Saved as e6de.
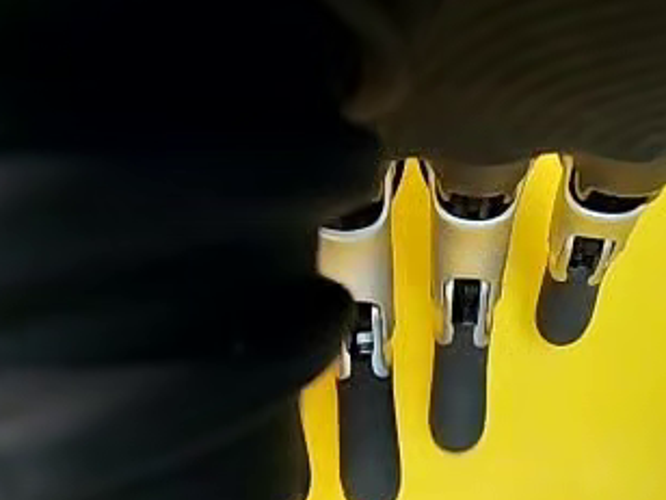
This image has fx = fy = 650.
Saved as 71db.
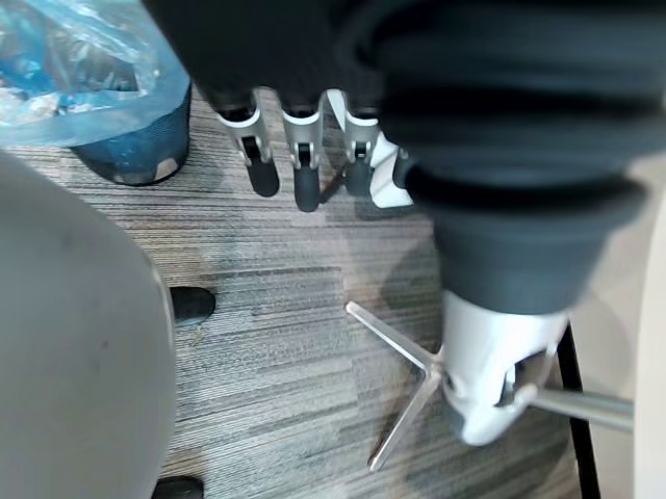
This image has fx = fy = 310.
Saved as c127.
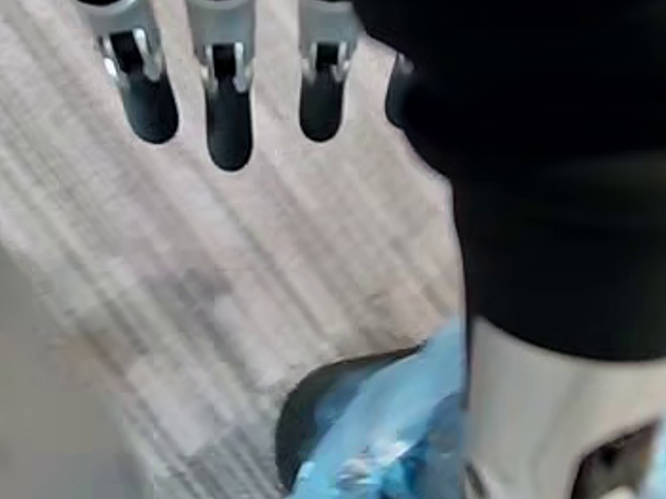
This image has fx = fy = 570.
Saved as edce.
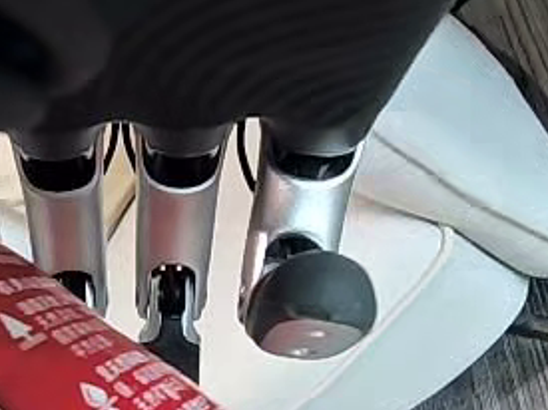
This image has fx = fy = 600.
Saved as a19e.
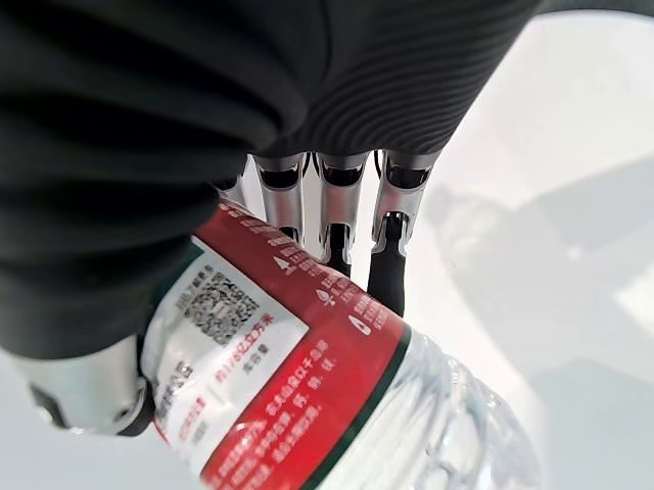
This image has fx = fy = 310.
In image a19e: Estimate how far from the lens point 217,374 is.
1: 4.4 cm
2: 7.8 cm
2
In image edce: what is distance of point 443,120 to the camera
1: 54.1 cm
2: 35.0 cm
1
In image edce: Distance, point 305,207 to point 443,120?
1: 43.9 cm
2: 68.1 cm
1
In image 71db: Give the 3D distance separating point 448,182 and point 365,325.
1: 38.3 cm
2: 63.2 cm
2
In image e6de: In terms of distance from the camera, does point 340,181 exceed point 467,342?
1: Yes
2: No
2
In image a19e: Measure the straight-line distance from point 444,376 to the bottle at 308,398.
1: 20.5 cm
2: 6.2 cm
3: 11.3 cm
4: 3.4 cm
4
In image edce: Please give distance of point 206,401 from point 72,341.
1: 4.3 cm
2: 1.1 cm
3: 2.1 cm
3
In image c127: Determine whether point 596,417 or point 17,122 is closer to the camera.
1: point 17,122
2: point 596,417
2
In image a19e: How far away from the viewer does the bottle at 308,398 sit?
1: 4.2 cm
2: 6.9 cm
2
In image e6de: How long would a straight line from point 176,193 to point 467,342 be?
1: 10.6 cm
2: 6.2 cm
1
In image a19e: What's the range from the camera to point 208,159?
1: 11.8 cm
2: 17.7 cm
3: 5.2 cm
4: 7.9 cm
3
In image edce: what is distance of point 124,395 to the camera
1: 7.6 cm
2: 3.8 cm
1
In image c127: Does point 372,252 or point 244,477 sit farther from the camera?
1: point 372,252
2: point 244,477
1
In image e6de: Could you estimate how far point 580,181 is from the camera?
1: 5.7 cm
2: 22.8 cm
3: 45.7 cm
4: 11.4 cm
4
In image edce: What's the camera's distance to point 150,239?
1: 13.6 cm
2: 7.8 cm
1
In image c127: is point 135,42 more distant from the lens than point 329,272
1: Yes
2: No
2
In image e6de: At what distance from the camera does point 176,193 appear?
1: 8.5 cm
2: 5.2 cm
2
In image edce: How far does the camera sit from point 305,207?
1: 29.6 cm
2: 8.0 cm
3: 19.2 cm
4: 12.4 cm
4
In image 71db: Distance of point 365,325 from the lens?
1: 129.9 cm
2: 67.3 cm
2
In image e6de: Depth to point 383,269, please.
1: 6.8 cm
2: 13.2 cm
2
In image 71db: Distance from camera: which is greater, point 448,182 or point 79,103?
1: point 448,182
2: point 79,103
2
